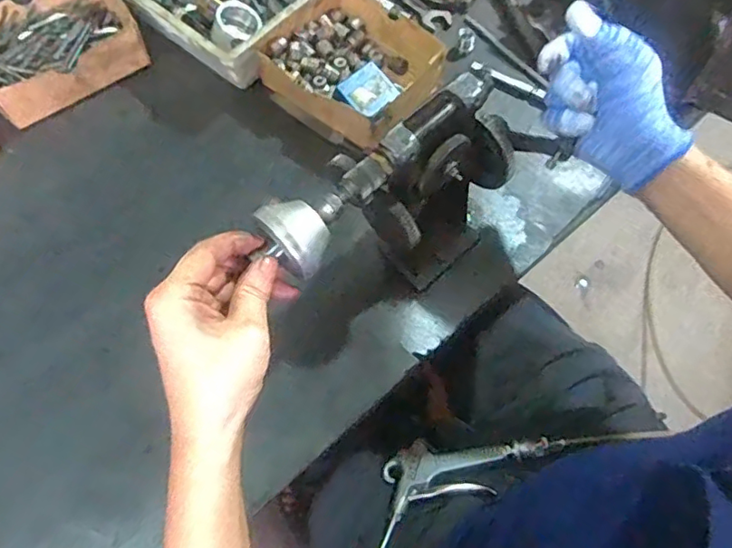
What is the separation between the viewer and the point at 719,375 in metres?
1.057

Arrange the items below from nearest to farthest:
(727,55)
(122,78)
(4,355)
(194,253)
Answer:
1. (194,253)
2. (4,355)
3. (727,55)
4. (122,78)

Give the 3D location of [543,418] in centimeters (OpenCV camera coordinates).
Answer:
(18.1, 14.8, 57.7)

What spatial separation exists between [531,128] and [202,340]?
1.403 feet

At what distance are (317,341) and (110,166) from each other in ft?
0.985

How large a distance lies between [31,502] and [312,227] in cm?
32.3

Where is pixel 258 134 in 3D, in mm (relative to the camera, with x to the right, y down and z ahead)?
(-114, -148, 604)

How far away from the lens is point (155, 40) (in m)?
0.656

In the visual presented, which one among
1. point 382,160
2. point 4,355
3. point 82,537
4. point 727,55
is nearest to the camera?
point 382,160

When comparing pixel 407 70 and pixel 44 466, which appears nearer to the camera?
pixel 44 466

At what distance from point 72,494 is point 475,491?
13.74 inches

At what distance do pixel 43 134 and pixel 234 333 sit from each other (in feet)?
1.462

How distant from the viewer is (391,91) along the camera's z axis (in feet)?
1.918

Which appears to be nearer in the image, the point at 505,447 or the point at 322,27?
the point at 505,447

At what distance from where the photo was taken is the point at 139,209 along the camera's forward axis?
570 millimetres

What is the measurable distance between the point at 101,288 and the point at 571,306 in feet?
2.984

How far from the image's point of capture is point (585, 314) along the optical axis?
1.138 meters

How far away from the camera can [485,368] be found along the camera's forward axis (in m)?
0.599

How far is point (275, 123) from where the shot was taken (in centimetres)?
60.8

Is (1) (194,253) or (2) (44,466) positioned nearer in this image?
(1) (194,253)

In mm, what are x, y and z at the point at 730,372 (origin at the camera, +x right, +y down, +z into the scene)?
(676, 184, 1052)

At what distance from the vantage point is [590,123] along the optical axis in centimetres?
42.9

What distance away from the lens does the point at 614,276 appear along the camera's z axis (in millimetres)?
1201
